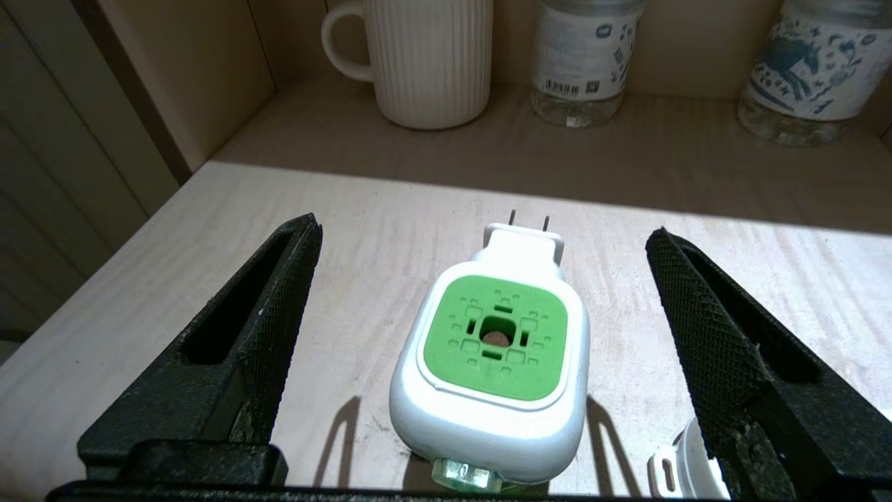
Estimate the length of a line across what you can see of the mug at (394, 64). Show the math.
Real span ≈ 12.2 cm
Endpoints: (333, 64), (490, 64)
Span in the image = 490 - 333 = 157 px
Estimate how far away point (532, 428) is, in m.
0.102
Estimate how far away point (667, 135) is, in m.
0.330
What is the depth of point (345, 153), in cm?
32.9
